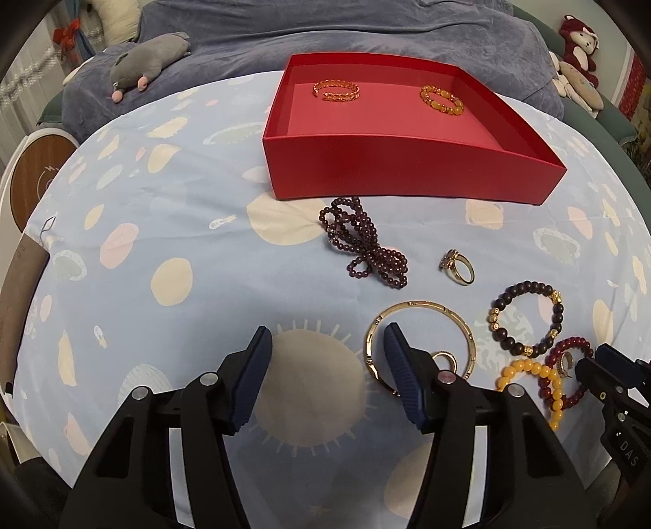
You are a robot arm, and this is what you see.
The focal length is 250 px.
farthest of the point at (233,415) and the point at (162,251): the point at (162,251)
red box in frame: yes
